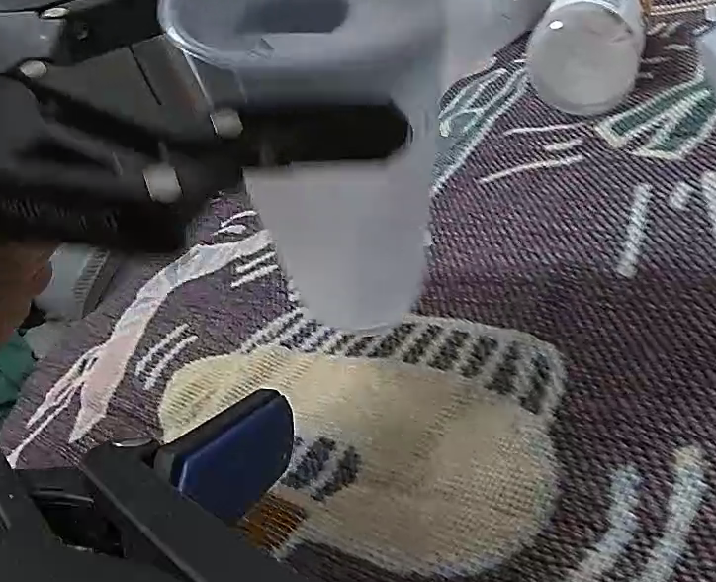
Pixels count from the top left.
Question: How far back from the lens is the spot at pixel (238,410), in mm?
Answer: 128 mm

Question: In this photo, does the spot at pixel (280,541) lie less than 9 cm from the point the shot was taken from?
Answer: no

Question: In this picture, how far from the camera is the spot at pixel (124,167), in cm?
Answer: 15.7 cm

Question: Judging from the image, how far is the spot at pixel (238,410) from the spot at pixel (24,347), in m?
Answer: 1.643 m

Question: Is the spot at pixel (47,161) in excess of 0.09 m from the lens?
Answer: yes

